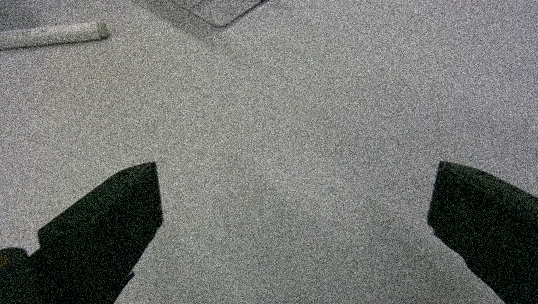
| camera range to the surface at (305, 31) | 8 inches |
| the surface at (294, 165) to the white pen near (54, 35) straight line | 9 inches |
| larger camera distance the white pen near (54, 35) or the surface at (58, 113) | the white pen near (54, 35) |
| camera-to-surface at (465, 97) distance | 6 inches |
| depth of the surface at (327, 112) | 6 inches |
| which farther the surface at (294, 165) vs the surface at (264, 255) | the surface at (294, 165) |
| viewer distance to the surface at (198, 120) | 6 inches |
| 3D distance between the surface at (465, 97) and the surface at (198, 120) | 6 inches |
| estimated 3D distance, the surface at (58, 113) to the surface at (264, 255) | 6 inches |
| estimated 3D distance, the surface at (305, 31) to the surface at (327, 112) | 3 inches |
